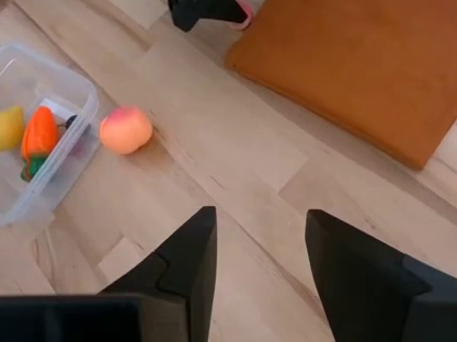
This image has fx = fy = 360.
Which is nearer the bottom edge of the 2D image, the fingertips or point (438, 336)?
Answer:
point (438, 336)
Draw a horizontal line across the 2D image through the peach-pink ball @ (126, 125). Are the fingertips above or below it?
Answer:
below
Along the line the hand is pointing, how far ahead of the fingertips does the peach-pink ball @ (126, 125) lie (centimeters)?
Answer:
25.7 cm
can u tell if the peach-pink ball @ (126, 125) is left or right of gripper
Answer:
left
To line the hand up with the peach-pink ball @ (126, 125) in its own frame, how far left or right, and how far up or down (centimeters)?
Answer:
left: 11.0 cm and down: 3.5 cm
